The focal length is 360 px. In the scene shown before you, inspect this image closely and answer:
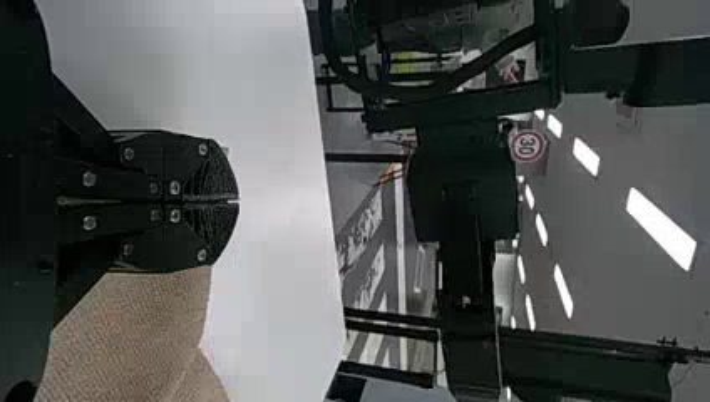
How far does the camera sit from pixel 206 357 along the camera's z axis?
32.4cm

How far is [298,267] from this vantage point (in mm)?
497

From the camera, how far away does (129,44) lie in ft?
0.806

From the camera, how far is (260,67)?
1.300 ft

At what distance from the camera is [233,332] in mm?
361

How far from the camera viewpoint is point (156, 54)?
266 millimetres

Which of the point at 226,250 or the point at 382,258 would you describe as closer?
the point at 226,250

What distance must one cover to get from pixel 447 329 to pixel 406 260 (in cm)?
562.7

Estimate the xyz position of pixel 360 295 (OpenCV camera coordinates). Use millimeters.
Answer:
(5, 967, 3659)

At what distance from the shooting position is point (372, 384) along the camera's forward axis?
2407mm

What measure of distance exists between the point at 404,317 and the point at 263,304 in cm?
157.5

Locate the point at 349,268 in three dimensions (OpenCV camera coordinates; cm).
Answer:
(-10.1, 62.3, 326.9)

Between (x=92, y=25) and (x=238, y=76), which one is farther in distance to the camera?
(x=238, y=76)

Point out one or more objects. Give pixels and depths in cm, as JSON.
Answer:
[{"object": "towel", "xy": [138, 334], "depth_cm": 23.1}]

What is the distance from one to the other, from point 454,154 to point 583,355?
188.9 centimetres

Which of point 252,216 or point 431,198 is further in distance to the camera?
point 252,216

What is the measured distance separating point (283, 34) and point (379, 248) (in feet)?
12.565

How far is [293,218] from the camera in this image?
0.479 meters
